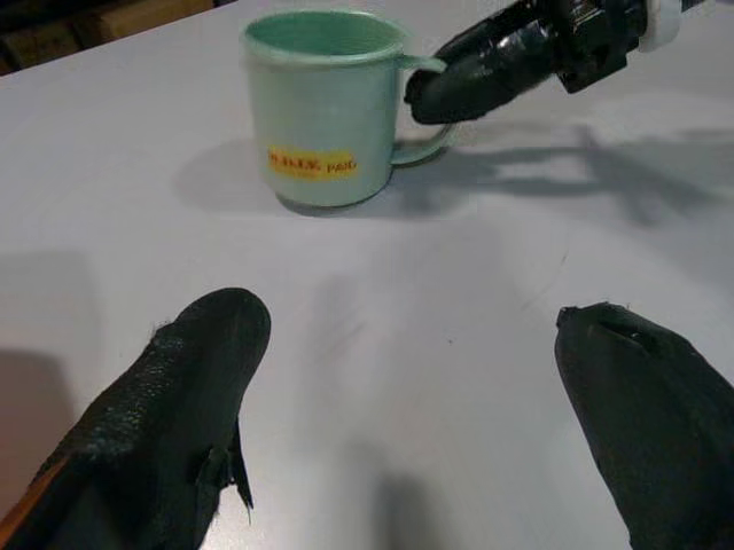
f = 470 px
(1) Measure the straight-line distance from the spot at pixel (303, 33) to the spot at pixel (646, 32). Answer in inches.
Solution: 6.5 inches
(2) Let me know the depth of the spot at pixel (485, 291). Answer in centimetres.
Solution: 22.5 centimetres
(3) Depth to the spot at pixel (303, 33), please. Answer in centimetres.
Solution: 25.1 centimetres
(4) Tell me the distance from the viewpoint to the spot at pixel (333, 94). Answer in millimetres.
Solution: 214 millimetres
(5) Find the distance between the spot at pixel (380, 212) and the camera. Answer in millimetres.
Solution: 268 millimetres
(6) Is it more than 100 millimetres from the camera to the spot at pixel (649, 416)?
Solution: no
